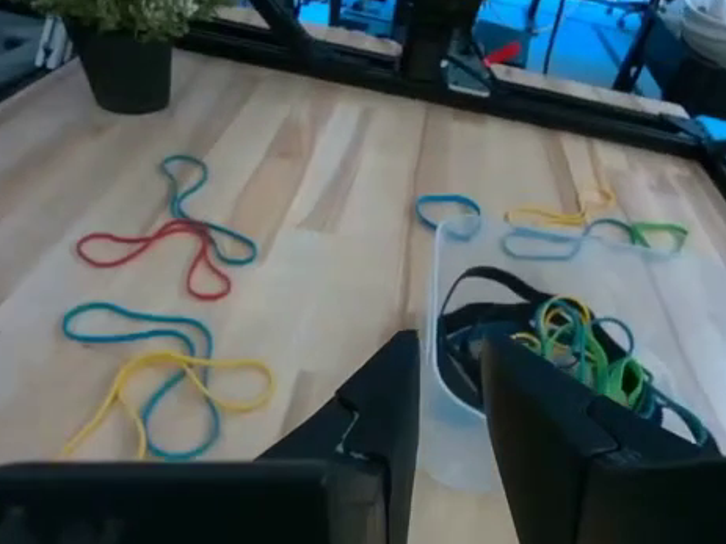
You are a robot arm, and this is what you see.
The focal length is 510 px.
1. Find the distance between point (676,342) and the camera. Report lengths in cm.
36.0 centimetres
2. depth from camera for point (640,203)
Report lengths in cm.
50.4 centimetres
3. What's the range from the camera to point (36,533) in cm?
3.6 centimetres
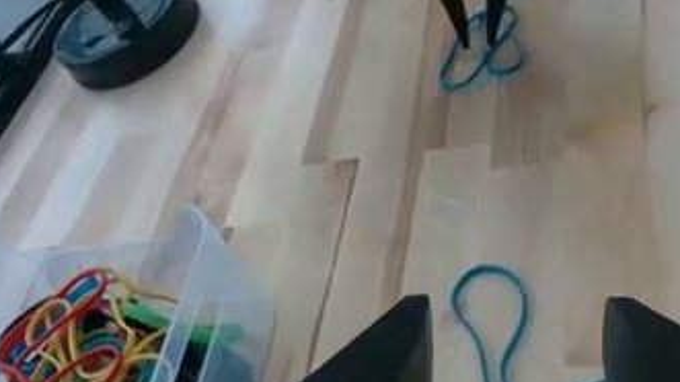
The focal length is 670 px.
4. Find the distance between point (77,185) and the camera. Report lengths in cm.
54.2 centimetres
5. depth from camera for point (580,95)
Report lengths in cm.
38.1 centimetres
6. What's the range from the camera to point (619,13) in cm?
40.8 centimetres
